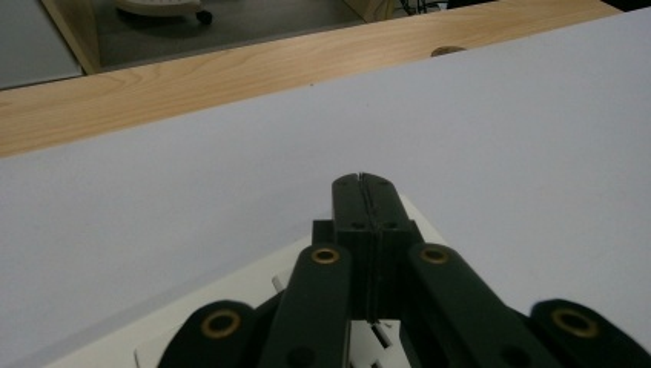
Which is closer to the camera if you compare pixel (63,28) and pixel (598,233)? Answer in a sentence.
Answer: That's pixel (598,233).
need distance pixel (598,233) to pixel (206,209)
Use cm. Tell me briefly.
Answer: Around 19.0 centimeters.
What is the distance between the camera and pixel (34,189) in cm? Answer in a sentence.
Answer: The depth is 16.1 centimeters.
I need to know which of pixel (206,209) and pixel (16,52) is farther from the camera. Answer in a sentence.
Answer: Pixel (16,52) is deeper.
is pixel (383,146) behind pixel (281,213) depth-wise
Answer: Yes.
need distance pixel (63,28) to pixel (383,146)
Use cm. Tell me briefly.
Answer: Close to 129.2 centimeters.
